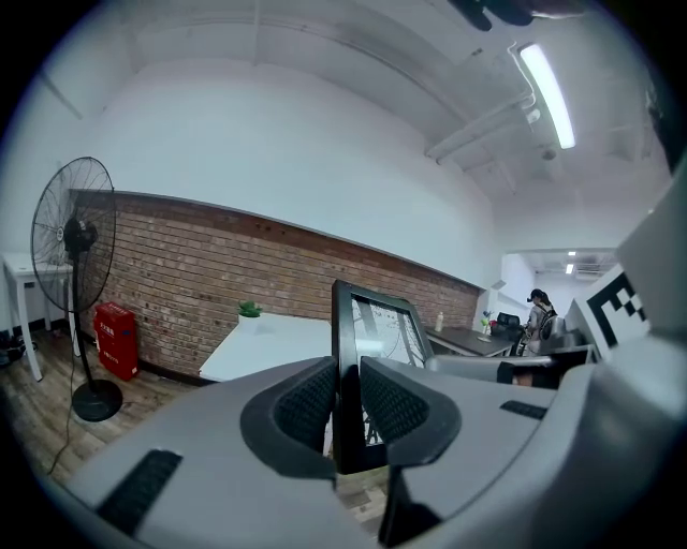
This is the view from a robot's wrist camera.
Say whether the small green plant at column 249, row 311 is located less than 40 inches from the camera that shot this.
yep
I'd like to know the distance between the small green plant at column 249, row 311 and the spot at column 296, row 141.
50 inches
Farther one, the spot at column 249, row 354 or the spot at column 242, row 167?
the spot at column 242, row 167
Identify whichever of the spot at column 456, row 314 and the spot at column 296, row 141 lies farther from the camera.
the spot at column 456, row 314
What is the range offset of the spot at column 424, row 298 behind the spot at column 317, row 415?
66 inches
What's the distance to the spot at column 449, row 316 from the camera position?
78 inches
